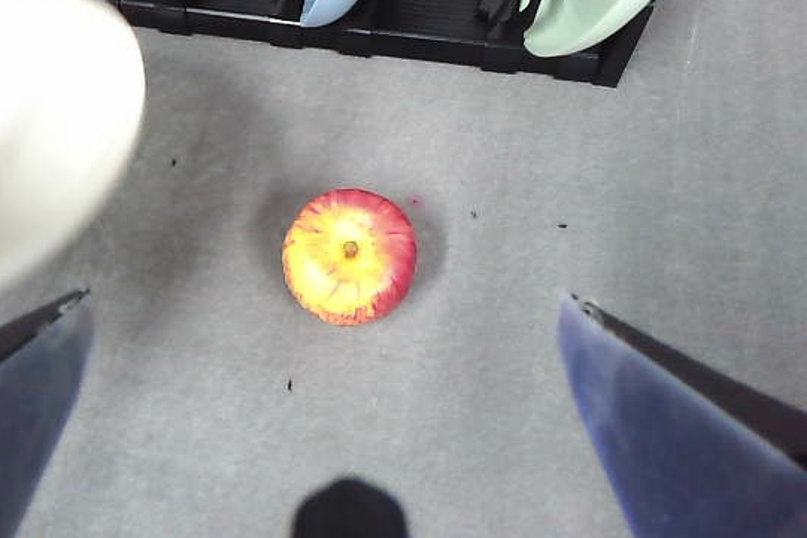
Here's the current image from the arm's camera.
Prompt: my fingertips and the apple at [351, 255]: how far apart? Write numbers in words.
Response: Twenty-one centimetres.

